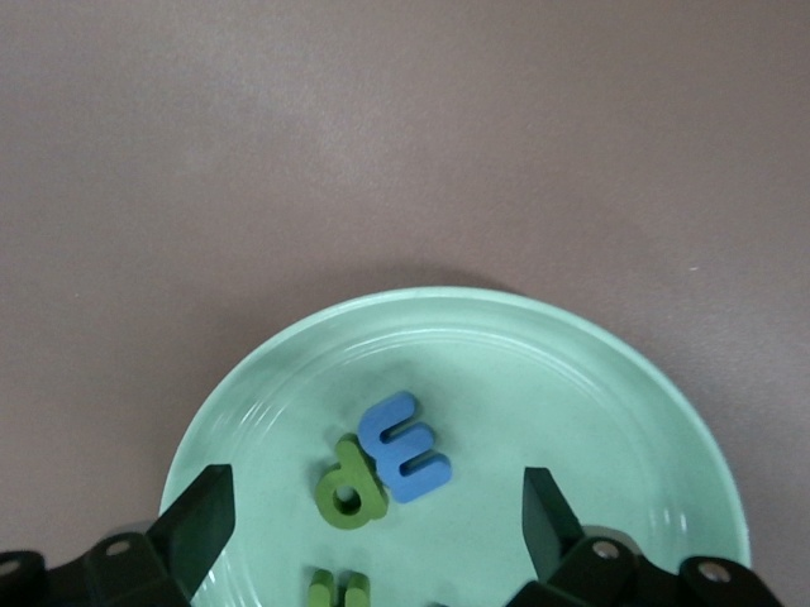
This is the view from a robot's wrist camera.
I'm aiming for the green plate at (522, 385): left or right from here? Hmm, right.
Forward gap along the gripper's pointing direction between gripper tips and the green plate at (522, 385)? Roughly 1.7 centimeters ahead of the tips.
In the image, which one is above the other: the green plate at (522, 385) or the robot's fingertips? The green plate at (522, 385) appears above the robot's fingertips in the image.
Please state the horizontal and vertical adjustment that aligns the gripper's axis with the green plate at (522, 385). Shift 5.1 centimeters to the right and 3.3 centimeters up.
